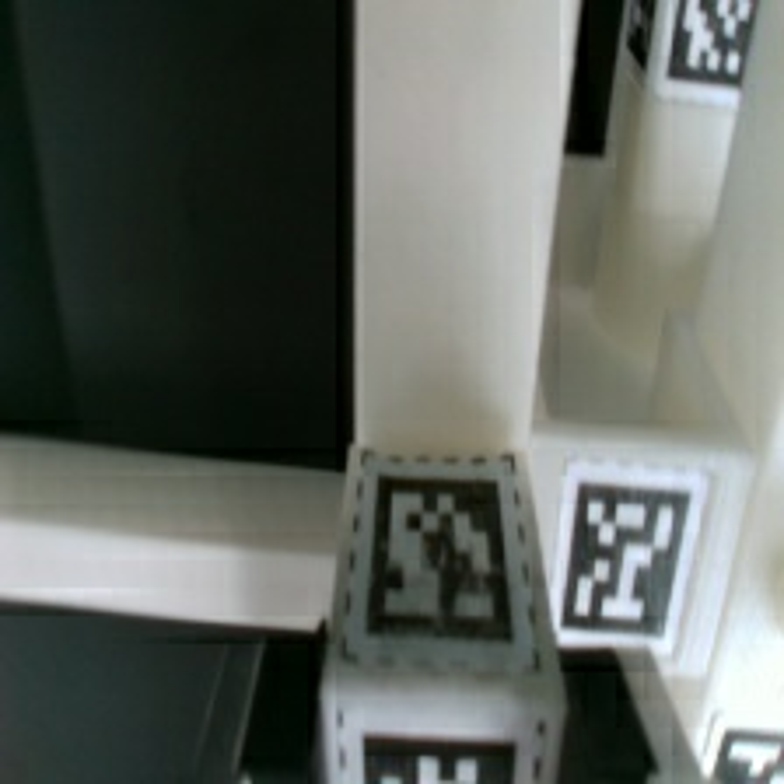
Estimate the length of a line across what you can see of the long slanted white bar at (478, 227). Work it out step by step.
Real size ≈ 3.0 cm
Edges: (358, 227), (551, 227)
Size in the image = 551 − 358 = 193 px
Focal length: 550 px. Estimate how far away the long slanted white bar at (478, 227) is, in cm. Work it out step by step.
Depth = focal length × real size ÷ size in the image = 550 × 3.0 ÷ 193 = 8.5 cm
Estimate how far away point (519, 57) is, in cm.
7.8
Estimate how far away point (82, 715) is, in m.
0.28
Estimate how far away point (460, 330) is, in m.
0.09
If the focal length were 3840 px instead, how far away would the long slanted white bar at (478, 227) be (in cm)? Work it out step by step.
Depth = focal length × real size ÷ size in the image = 3840 × 3.0 ÷ 193 = 59.7 cm
